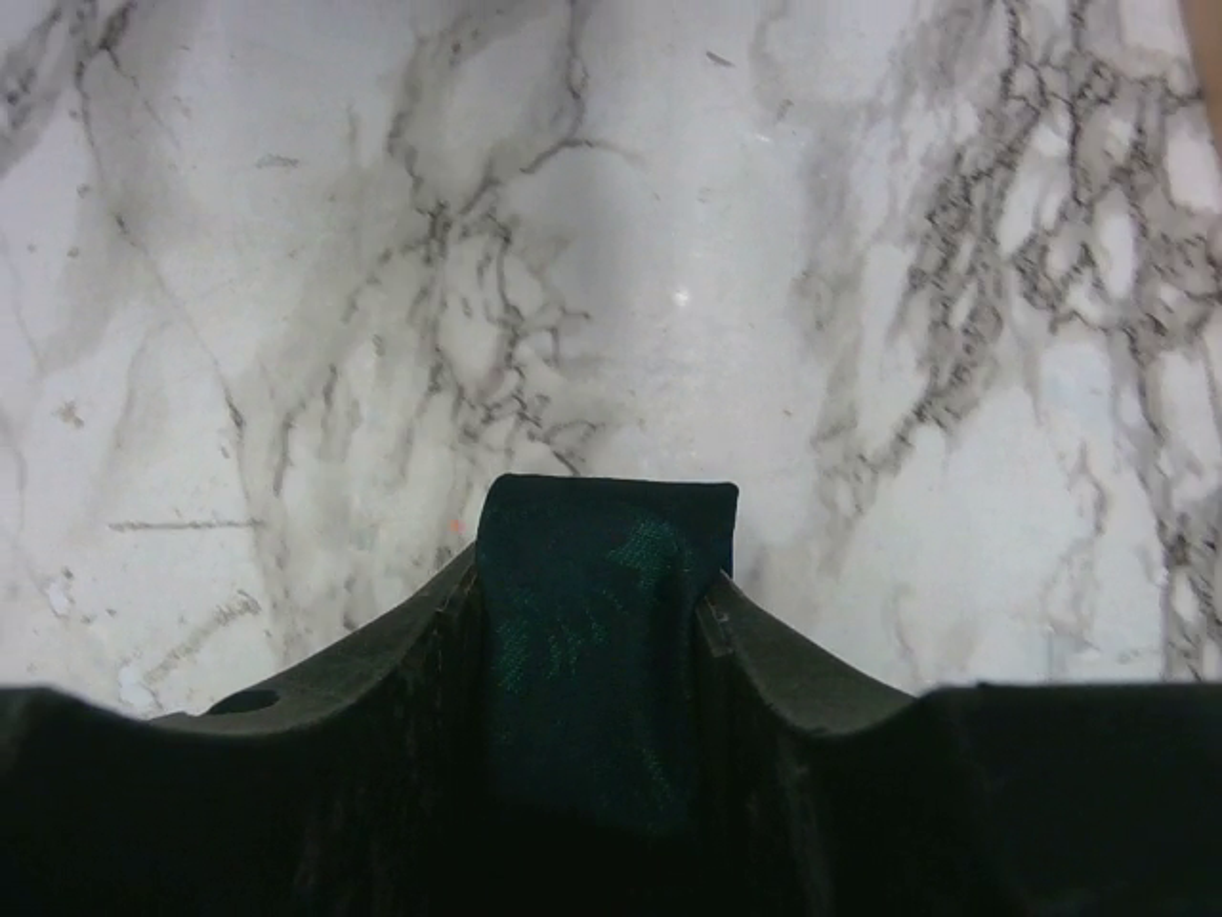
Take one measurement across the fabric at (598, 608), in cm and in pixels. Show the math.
True size ≈ 5.3 cm
Opposite edges: (580, 819), (610, 480)
Size in pixels = √((610 − 580)² + (819 − 480)²) = 340 px
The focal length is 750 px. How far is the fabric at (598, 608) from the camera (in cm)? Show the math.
Depth = focal length × true size / size in pixels = 750 × 5.3 / 340 = 11.7 cm
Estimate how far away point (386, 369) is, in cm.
16.1
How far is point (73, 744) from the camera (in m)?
0.037
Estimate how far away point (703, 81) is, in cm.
17.4
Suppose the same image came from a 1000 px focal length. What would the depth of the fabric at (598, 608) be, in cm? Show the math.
Depth = focal length × true size / size in pixels = 1000 × 5.3 / 340 = 15.6 cm
